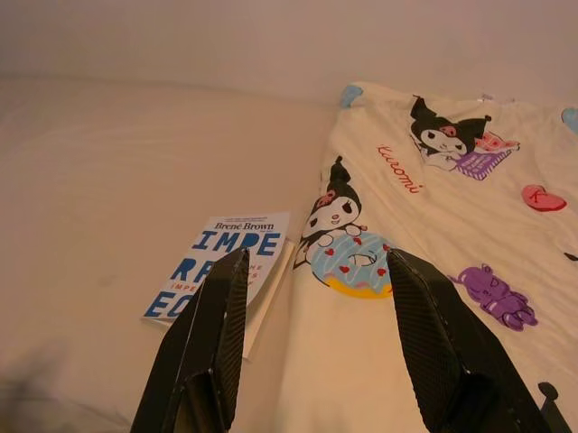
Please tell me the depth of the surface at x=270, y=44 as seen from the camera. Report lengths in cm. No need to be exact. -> roughly 91 centimetres
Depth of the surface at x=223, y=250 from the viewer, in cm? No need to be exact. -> roughly 51 centimetres
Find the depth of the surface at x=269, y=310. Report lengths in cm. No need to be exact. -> roughly 46 centimetres
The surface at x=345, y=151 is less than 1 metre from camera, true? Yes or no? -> yes
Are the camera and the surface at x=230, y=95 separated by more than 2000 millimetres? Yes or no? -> no
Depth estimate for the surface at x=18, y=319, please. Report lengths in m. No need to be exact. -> roughly 0.45 metres
